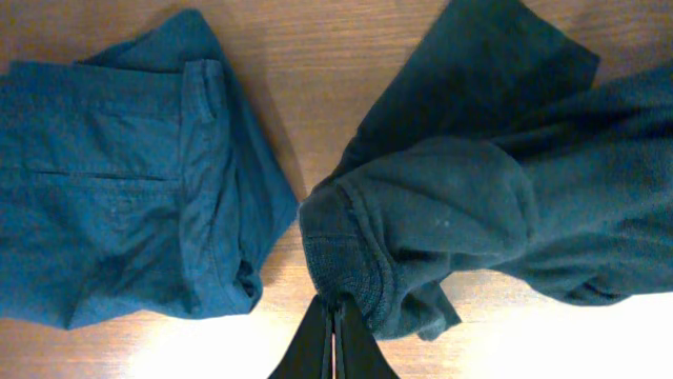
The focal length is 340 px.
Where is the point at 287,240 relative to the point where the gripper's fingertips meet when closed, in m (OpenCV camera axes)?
(-0.045, 0.013, 0.223)

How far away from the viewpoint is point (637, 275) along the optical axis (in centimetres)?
27.3

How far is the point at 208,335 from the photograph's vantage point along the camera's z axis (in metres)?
0.331

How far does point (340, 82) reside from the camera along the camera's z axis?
12.16 inches

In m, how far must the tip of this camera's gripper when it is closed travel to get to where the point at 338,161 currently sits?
0.224

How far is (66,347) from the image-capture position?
1.147 feet

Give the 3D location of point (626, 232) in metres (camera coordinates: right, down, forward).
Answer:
(0.225, 0.033, 0.264)

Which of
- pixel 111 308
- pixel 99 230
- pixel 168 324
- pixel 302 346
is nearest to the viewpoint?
pixel 302 346

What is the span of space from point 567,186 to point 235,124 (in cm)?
26.7

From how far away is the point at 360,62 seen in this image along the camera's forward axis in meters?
0.306

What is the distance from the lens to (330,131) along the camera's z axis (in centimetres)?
31.1

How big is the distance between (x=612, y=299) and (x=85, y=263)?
457 millimetres

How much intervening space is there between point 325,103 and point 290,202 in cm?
9.5

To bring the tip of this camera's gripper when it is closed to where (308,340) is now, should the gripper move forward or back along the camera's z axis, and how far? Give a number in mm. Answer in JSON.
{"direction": "back", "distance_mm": 28}

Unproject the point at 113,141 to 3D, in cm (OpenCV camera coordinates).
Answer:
(-20.4, -4.4, 30.8)

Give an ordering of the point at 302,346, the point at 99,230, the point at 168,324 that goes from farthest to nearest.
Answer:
the point at 168,324 > the point at 99,230 > the point at 302,346

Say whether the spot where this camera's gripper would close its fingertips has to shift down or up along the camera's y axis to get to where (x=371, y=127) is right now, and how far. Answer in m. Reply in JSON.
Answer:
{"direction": "up", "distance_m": 0.090}

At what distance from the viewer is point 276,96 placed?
1.038ft

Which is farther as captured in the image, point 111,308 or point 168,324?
point 168,324

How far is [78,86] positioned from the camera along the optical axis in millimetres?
300

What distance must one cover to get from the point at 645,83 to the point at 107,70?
443mm

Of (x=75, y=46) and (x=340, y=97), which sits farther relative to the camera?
(x=75, y=46)

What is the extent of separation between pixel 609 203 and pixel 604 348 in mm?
134

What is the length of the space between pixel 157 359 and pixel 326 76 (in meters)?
0.322

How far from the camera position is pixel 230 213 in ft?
0.916

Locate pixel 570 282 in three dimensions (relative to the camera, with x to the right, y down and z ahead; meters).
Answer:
(0.193, 0.077, 0.280)

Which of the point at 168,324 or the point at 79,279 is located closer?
the point at 79,279
